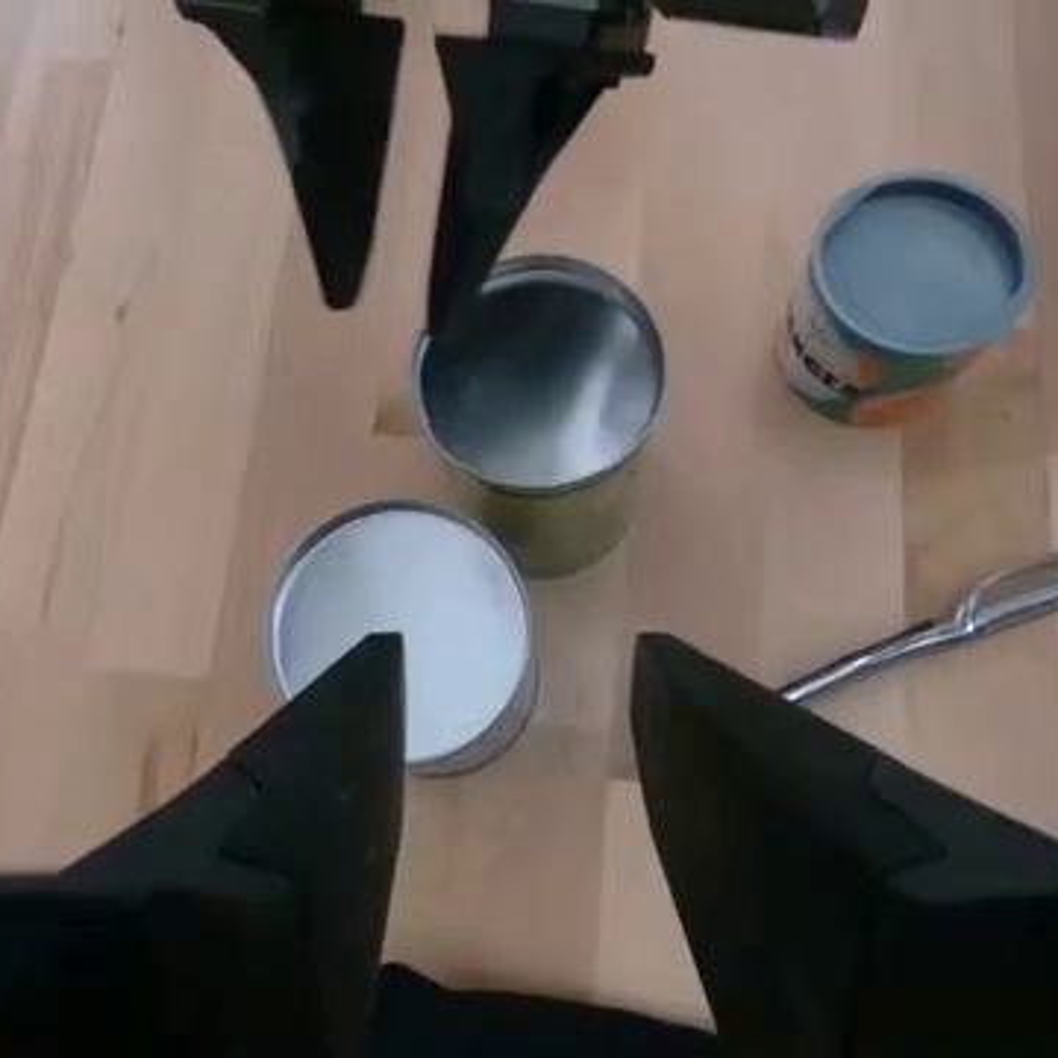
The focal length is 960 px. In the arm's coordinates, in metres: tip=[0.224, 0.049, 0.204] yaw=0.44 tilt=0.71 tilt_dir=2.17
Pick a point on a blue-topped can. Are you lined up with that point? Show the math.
Blue-topped can: pixel (915, 295)
Going straight down, the gripper lands at: (545, 806)
Error right in the picture ≈ 0.121 m
Error up in the picture ≈ 0.150 m
Picture right, in the arm's axes = (cos(yaw), sin(yaw)) = (cos(0.44), sin(0.44)) = (0.905, 0.426)
Picture up, in the arm's axes = (-sin(yaw), cos(yaw)) = (-0.426, 0.905)
Move = error right × picture right + error up × picture up = 0.121 × (0.905, 0.426) + 0.150 × (-0.426, 0.905) = (0.046, 0.187) m
Goal = tip + move = (0.224, 0.049) + (0.046, 0.187) = (0.270, 0.236) m
Distance to move = √(0.046² + 0.187²) = 0.193 m
Lined up (within 0.02 m)? 0.193 ≥ 0.02, so no
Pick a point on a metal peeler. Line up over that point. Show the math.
Metal peeler: pixel (1038, 589)
Going straight down, the gripper lands at: (545, 806)
Error right in the picture ≈ 0.163 m
Error up in the picture ≈ 0.067 m
Picture right, in the arm's axes = (cos(yaw), sin(yaw)) = (cos(0.44), sin(0.44)) = (0.905, 0.426)
Picture up, in the arm's axes = (-sin(yaw), cos(yaw)) = (-0.426, 0.905)
Move = error right × picture right + error up × picture up = 0.163 × (0.905, 0.426) + 0.067 × (-0.426, 0.905) = (0.119, 0.130) m
Goal = tip + move = (0.224, 0.049) + (0.119, 0.130) = (0.343, 0.179) m
Distance to move = √(0.119² + 0.130²) = 0.176 m
Lined up to begin with (within 0.02 m)? 0.176 ≥ 0.02, so no
